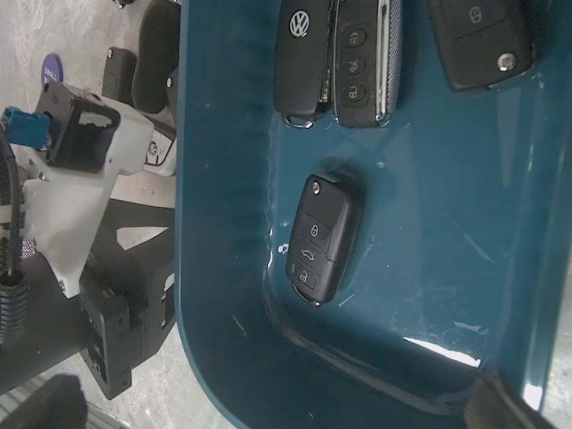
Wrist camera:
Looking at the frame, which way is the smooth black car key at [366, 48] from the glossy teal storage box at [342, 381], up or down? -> Up.
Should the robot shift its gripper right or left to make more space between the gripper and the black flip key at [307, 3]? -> Left.
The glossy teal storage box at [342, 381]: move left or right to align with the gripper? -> Left.
